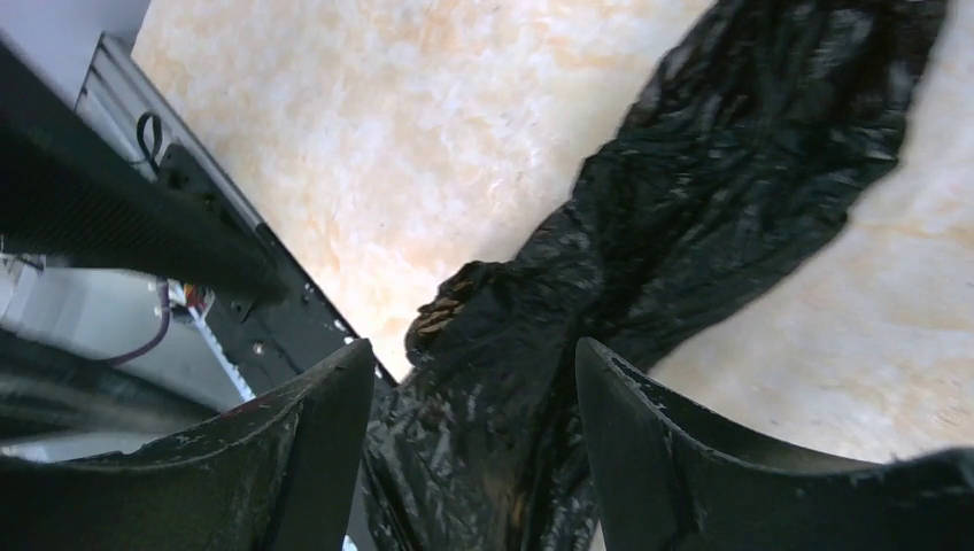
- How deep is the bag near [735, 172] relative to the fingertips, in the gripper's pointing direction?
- ~8.9 centimetres.
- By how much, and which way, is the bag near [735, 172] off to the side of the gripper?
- 11.0 centimetres right.
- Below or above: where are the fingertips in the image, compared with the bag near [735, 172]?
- Below.
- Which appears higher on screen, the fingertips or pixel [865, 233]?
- Pixel [865, 233].
